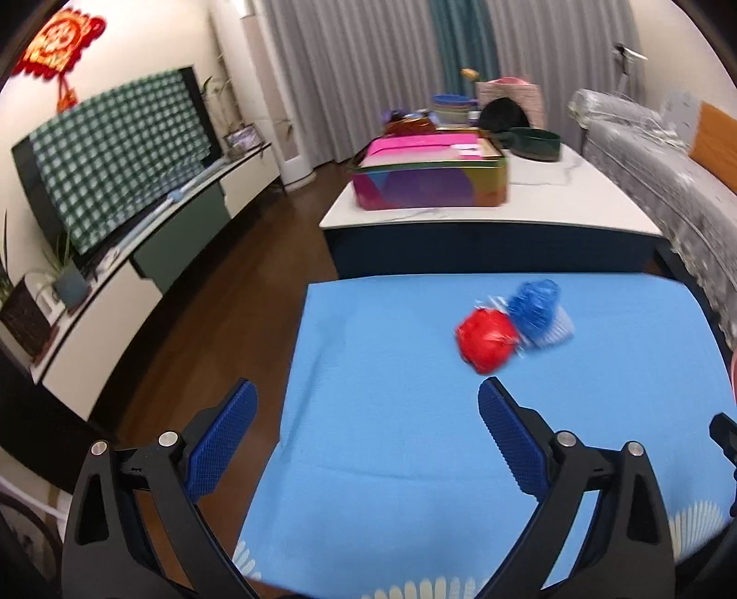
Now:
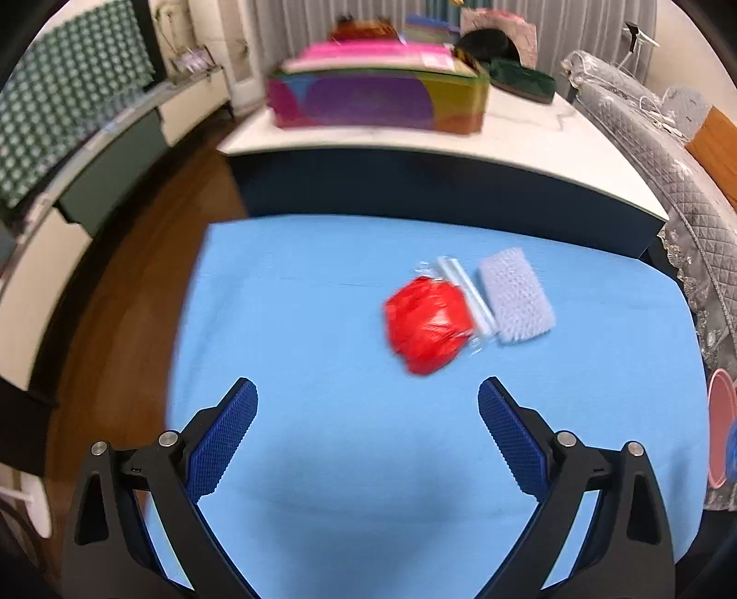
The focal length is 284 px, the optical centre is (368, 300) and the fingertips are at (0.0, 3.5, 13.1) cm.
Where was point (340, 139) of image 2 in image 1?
[411, 217]
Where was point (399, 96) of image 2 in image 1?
[448, 182]
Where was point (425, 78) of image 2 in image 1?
[465, 166]
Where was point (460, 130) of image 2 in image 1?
[494, 203]
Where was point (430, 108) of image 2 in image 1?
[471, 188]
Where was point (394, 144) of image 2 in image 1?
[449, 218]
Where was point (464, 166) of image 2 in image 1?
[500, 228]
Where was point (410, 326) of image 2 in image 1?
[475, 341]
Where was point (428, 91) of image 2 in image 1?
[467, 176]
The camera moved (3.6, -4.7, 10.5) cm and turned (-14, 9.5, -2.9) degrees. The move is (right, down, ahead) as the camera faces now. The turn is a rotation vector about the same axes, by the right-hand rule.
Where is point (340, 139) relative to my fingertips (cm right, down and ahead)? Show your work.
Same point in image 1: (411, 217)
Lens distortion: too large to triangulate
Depth ≈ 25.6 cm
Right of the camera ≈ -2.9 cm
Down from the camera ≈ -16.5 cm
From the fingertips = (right, down, depth) - fingertips = (-2.9, -16.5, 25.6) - (0.0, 3.5, 13.1) = (-2.9, -20.0, 12.5) cm
Between the fingers? no
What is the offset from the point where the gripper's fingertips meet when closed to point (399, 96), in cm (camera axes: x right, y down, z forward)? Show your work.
Same point in image 1: (448, 182)
Lens distortion: too large to triangulate
Depth ≈ 22.8 cm
Right of the camera ≈ 3.0 cm
Down from the camera ≈ -20.3 cm
From the fingertips = (right, down, depth) - fingertips = (3.0, -20.3, 22.8) - (0.0, 3.5, 13.1) = (3.0, -23.8, 9.7) cm
Between the fingers? no
